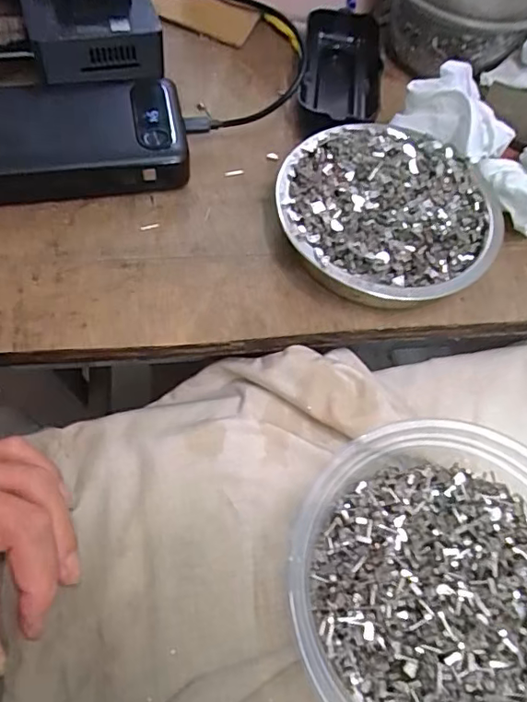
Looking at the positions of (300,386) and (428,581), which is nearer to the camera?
(428,581)

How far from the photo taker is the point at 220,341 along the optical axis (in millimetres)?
282

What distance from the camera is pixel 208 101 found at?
14.41 inches

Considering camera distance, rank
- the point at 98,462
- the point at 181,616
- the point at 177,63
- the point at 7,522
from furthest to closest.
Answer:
1. the point at 177,63
2. the point at 98,462
3. the point at 181,616
4. the point at 7,522

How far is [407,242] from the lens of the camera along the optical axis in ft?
0.966

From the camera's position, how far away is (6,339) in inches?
10.69

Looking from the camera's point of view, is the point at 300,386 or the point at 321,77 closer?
the point at 300,386

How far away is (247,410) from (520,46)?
0.975 feet

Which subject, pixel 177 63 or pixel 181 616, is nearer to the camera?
pixel 181 616

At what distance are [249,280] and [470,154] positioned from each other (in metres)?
0.147

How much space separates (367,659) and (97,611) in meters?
0.116

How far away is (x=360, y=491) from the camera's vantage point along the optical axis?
0.808 feet

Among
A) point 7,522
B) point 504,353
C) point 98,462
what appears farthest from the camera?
point 504,353

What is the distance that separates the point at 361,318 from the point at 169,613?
172 millimetres

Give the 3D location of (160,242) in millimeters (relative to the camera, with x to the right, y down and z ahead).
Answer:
(-57, -60, 307)

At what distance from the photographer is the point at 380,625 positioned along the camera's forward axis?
0.713 ft

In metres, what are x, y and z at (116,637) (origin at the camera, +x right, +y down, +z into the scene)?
(-0.063, 0.124, 0.237)

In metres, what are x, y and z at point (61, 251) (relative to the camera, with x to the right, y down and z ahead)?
(-0.110, -0.054, 0.298)

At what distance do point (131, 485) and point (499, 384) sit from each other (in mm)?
219

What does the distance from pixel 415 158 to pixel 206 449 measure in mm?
198

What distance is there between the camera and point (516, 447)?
0.793 ft

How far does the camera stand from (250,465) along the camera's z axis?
10.98 inches

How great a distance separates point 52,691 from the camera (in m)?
0.227
